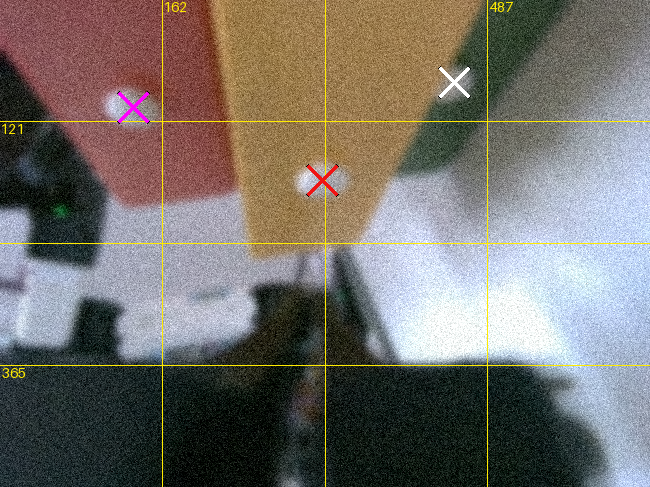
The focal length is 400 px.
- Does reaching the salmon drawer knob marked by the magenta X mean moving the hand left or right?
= left
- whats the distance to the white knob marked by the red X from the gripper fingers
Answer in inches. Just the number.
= 1.8
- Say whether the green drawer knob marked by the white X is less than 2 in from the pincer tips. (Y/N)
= N.
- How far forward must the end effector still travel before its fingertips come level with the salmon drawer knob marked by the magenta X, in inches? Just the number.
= 2.8
